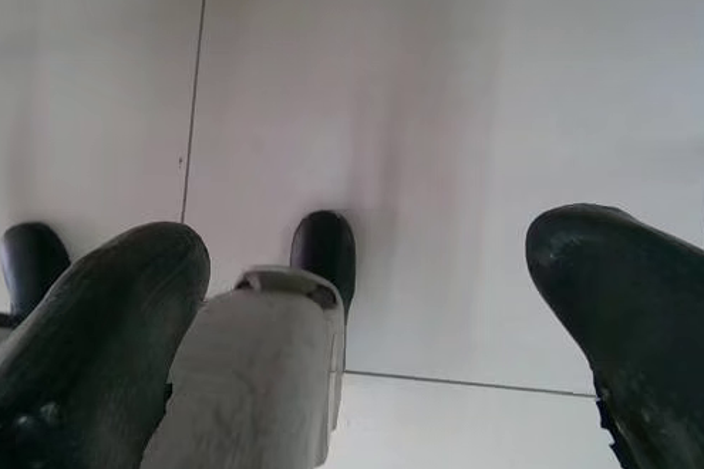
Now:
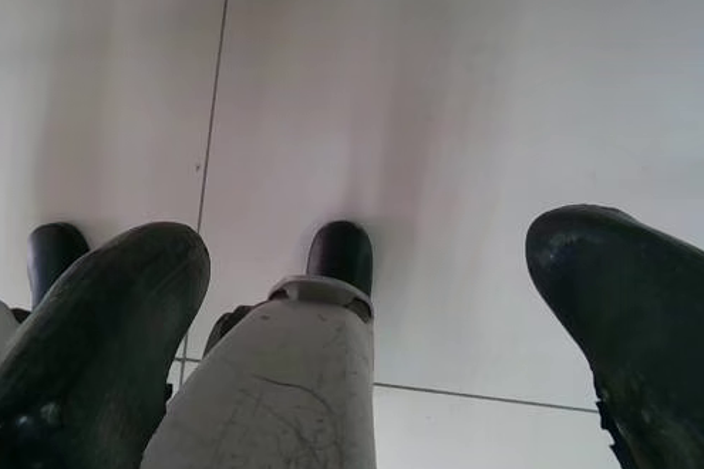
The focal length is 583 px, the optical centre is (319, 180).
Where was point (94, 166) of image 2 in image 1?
[76, 163]
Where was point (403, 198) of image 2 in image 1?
[384, 188]
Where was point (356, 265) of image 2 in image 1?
[338, 255]
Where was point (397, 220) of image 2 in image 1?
[379, 211]
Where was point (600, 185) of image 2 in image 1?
[581, 171]
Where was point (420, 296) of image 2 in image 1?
[403, 285]
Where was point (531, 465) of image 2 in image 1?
[517, 450]
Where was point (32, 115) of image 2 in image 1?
[12, 113]
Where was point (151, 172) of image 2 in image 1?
[133, 168]
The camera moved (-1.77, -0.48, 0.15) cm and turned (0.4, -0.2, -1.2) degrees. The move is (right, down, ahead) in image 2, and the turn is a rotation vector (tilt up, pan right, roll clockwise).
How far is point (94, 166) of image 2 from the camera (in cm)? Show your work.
In image 1: (76, 163)
Lens distortion: small
Without the rotation = (76, 163) rotated by (-0.4, 0.2, 1.2) degrees = (79, 162)
Parallax in x = 79 - 94 = -15 px
Pixels from centre = 79 - 319 = -240 px
Depth = (focal length * move right - pixels from centre * move ahead) / parallax = (583 * (-1.77) - (-240) * 0.15) / (-15) = (-1031.91 - (-36)) / (-15) = -995.91 / (-15) = 66.4 cm
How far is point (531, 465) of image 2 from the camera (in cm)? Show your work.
In image 1: (517, 450)
Lens distortion: small
Without the rotation = (517, 450) rotated by (-0.4, 0.2, 1.2) degrees = (514, 459)
Parallax in x = 514 - 531 = -17 px
Pixels from centre = 514 - 319 = 195 px
Depth = (focal length * move right - pixels from centre * move ahead) / parallax = (583 * (-1.77) - 195 * 0.15) / (-17) = (-1031.91 - 29.25) / (-17) = -1061.16 / (-17) = 62.4 cm
